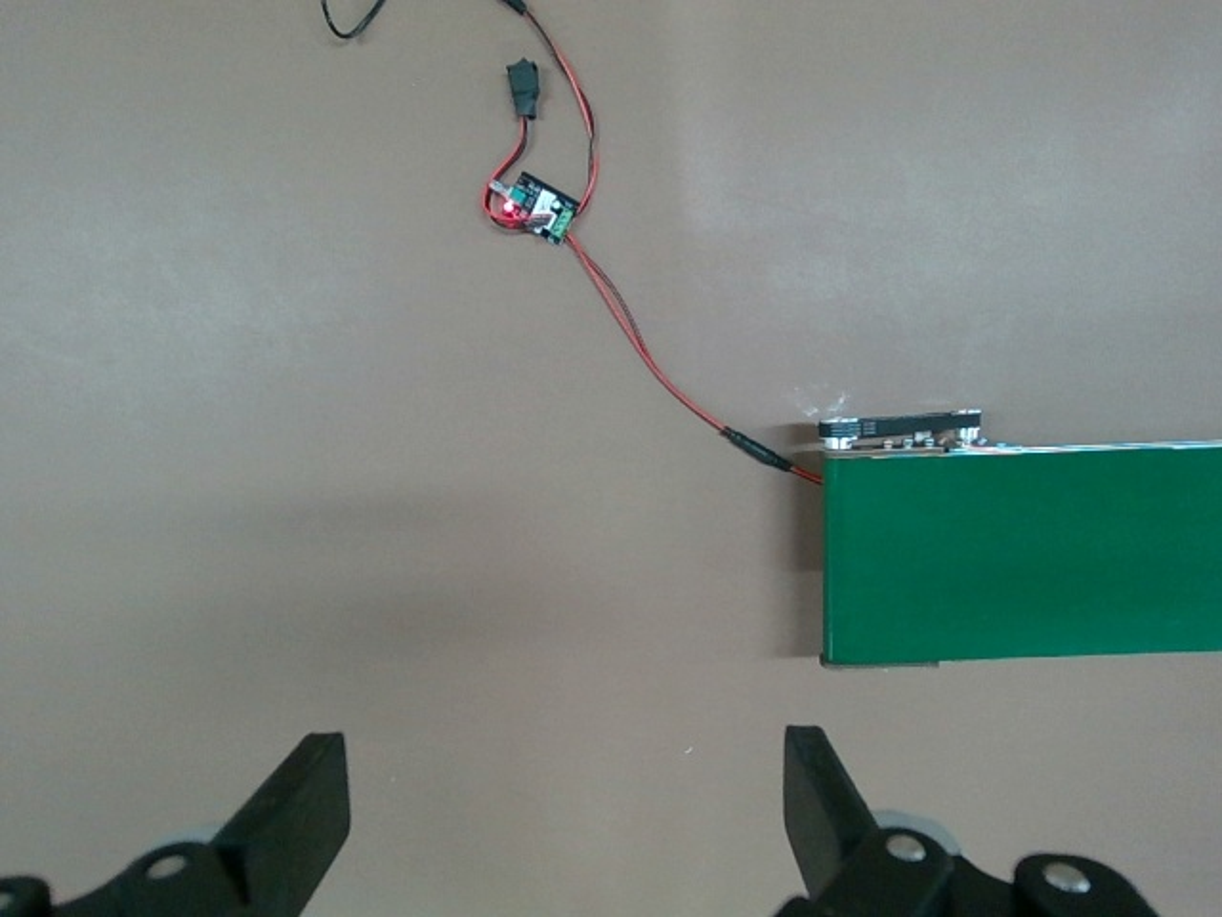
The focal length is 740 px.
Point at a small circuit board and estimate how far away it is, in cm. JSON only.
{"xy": [548, 211], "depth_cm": 54.4}
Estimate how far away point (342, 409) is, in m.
0.581
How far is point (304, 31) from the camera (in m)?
0.540
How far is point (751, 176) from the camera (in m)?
0.547
